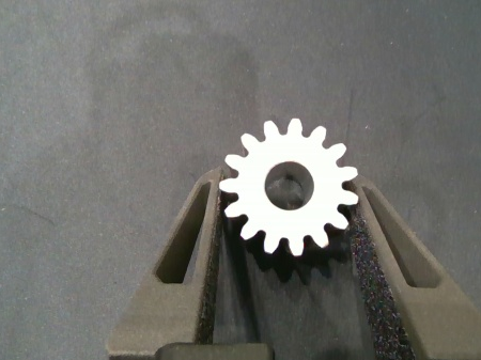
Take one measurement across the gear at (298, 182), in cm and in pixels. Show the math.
Real size ~ 3.8 cm
Opposite edges: (229, 217), (336, 164)
Size in the image = sqrt((336 - 229)**2 + (217 - 164)**2) = 119 px
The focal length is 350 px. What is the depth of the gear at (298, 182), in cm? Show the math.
Distance from the camera = focal length * real size / size in the image = 350 * 3.8 / 119 = 11.2 cm
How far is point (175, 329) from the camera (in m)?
0.067
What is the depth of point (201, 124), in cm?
13.7
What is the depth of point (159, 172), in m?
0.134
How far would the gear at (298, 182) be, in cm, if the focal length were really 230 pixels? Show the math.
Distance from the camera = focal length * real size / size in the image = 230 * 3.8 / 119 = 7.3 cm
